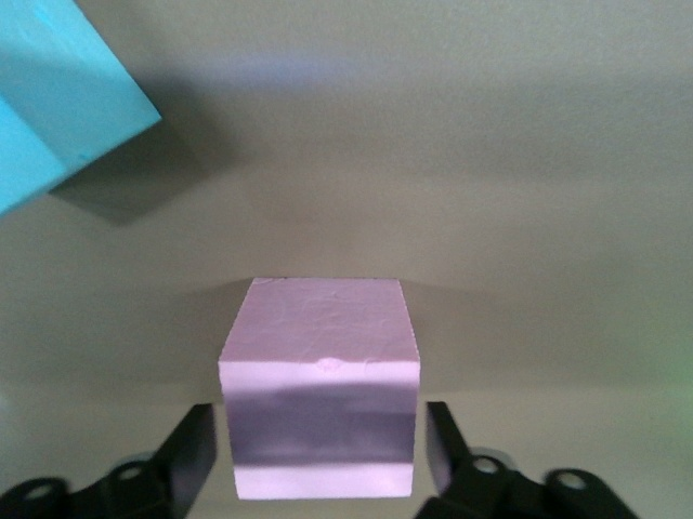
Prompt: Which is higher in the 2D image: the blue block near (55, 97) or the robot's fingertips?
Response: The blue block near (55, 97).

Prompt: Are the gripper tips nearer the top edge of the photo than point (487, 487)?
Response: Yes.

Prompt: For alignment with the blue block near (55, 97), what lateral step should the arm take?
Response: Left 60 millimeters.

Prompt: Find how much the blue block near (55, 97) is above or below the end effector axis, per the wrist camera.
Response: Up 106 millimeters.

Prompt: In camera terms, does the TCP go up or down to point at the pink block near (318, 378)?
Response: Up.

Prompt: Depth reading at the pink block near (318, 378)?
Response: 124 millimeters.

